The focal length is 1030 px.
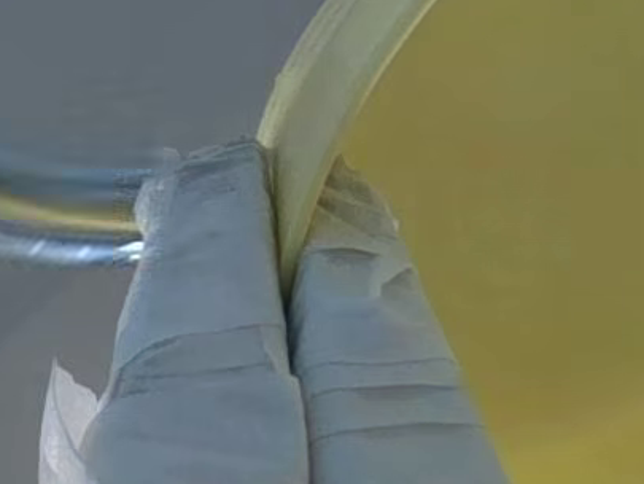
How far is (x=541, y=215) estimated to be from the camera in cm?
18.5

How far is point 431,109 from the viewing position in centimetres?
17.1

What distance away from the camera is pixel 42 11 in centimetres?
56.3

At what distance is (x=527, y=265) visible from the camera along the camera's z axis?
0.187 meters

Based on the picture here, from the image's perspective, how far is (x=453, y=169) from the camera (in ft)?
0.580

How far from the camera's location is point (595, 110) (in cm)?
18.0

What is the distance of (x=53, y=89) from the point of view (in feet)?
1.861

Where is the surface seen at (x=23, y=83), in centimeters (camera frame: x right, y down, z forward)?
(-17.0, -9.0, 56.4)

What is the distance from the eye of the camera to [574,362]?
197 millimetres

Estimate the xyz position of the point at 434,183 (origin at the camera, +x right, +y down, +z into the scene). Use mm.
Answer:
(18, -10, 177)

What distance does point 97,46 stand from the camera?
1.869 feet
